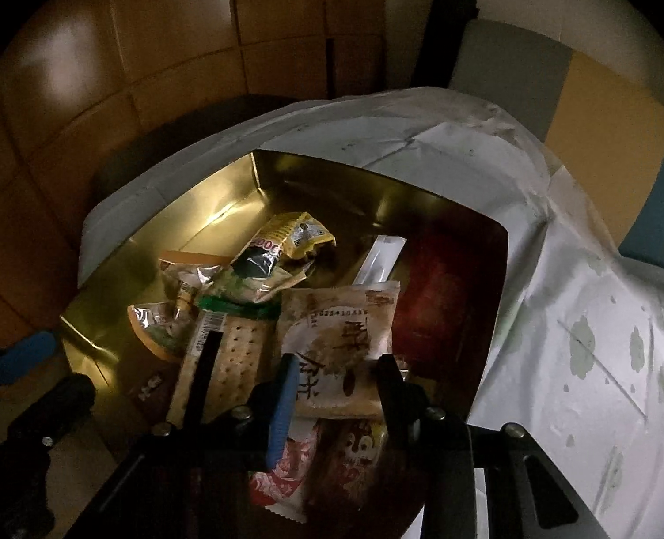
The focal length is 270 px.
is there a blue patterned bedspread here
no

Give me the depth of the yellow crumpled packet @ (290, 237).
The distance from the camera to the yellow crumpled packet @ (290, 237) is 203 mm.

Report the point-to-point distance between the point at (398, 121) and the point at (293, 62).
Between the point at (398, 121) and the point at (293, 62), the distance is 700 mm.

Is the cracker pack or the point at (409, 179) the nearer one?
Measured from the camera, the closer of the cracker pack and the point at (409, 179) is the cracker pack.

